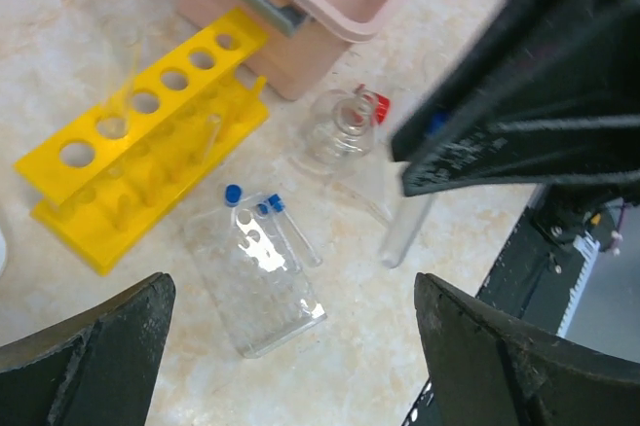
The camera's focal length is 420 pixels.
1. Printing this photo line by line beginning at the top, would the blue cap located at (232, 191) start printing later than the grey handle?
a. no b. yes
b
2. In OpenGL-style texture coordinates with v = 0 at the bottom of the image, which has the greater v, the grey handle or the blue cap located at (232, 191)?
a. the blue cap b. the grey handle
b
